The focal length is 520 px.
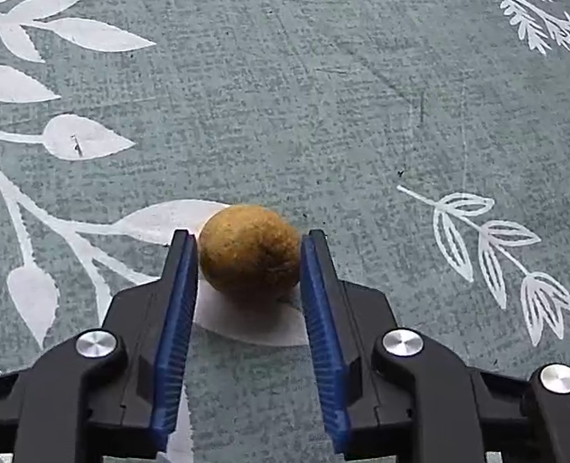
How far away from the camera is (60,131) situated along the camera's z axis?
0.154 metres

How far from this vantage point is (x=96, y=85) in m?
0.166

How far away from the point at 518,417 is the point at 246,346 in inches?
2.99

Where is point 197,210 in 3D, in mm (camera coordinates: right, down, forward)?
(-26, -6, 152)

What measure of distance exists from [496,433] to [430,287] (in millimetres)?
80

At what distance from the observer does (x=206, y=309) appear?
5.44 inches

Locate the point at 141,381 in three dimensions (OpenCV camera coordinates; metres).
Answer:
(-0.023, 0.026, 0.081)

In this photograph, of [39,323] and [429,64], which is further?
[429,64]

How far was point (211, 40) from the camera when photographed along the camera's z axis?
18.7cm

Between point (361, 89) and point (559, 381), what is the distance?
0.460ft

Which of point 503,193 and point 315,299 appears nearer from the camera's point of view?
point 315,299

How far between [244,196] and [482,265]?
8.0 cm

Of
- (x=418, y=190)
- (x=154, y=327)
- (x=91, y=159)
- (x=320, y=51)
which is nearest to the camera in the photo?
(x=154, y=327)

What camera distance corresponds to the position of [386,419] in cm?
7.6

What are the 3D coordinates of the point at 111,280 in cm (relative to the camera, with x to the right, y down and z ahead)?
(-4.6, 1.4, 13.5)

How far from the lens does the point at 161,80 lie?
173mm

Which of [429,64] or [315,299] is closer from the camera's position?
[315,299]

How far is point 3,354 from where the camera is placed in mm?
118

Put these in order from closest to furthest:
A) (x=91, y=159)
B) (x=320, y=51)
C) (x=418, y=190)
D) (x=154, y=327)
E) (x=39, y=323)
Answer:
(x=154, y=327) → (x=39, y=323) → (x=91, y=159) → (x=418, y=190) → (x=320, y=51)

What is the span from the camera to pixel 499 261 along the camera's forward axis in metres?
0.164

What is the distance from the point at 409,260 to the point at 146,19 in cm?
13.4

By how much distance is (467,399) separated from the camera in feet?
0.246

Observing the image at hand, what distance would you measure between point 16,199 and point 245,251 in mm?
72
